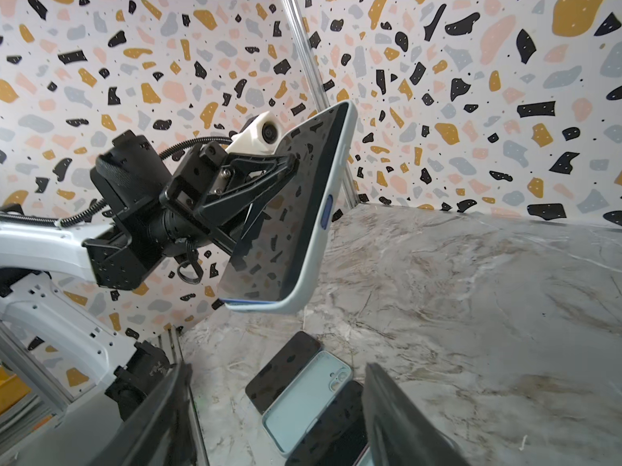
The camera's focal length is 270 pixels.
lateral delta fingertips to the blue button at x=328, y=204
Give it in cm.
right: 3.1 centimetres

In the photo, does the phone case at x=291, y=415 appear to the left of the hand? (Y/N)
N

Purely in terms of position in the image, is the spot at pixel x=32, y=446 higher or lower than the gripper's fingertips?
lower

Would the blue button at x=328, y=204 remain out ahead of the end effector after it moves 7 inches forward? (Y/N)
N

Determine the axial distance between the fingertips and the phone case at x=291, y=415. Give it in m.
0.178 metres

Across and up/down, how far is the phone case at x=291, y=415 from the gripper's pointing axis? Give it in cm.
right: 2.6 centimetres, down: 33.5 centimetres

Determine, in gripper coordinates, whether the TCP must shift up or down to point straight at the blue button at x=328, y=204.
up

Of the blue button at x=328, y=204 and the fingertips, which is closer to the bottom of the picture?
the fingertips

